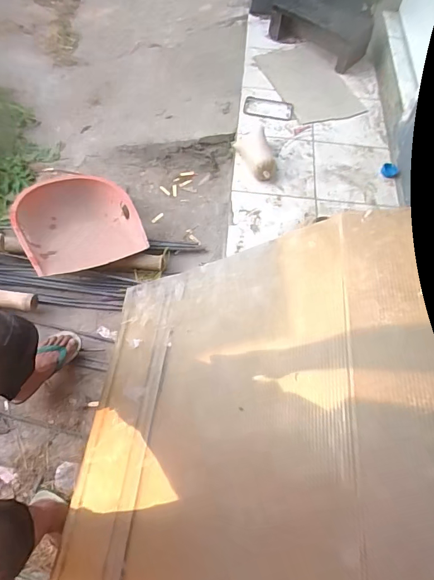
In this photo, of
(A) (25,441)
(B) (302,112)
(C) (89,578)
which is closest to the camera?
(C) (89,578)

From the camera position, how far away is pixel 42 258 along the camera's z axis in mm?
1329

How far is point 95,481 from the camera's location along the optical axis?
31.93 inches

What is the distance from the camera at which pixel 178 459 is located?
0.706 m

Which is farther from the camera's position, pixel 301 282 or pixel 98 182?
pixel 98 182

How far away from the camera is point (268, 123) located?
1.598 metres

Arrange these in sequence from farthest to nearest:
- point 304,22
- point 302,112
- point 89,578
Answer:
point 304,22 > point 302,112 > point 89,578

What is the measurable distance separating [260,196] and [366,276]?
0.808 meters

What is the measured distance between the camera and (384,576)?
1.528ft

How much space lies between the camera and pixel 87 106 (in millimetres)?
1937

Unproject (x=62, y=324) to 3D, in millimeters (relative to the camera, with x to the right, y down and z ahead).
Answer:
(-545, 121, 1384)

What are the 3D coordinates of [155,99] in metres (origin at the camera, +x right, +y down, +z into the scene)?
(-0.287, -0.888, 1.826)

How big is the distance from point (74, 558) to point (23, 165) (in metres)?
1.535

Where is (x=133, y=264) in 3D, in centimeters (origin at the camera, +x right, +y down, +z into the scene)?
(-30.1, -9.4, 141.4)

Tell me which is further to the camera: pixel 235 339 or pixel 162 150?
pixel 162 150

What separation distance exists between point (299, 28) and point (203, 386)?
74.72 inches

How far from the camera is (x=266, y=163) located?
1379mm

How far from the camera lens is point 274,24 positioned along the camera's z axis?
1877mm

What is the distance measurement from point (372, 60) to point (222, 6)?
3.297ft

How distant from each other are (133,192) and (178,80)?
64.0cm

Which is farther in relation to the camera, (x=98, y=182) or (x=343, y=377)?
(x=98, y=182)

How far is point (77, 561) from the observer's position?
724 mm

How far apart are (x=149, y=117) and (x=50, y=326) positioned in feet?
3.389
